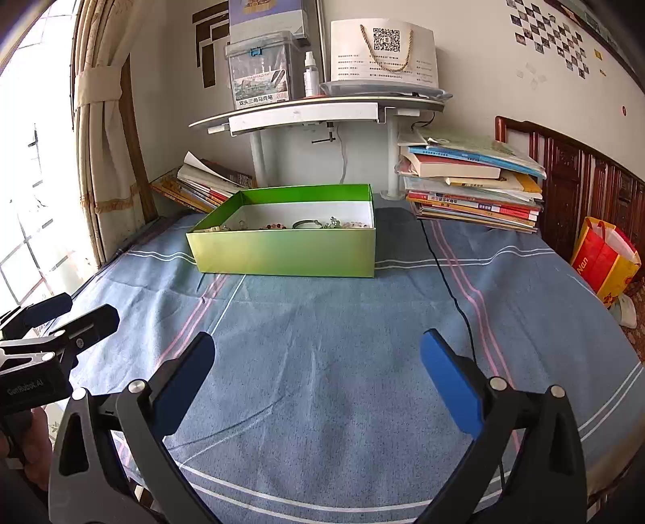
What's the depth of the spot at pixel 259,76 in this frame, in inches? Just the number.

16.2

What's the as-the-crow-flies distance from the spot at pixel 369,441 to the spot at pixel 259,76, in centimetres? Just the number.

62.0

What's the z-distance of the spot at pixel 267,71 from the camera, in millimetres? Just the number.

405

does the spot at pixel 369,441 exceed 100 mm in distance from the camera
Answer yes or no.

yes

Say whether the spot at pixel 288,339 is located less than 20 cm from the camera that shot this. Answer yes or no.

no

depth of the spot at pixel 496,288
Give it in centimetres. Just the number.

27.0

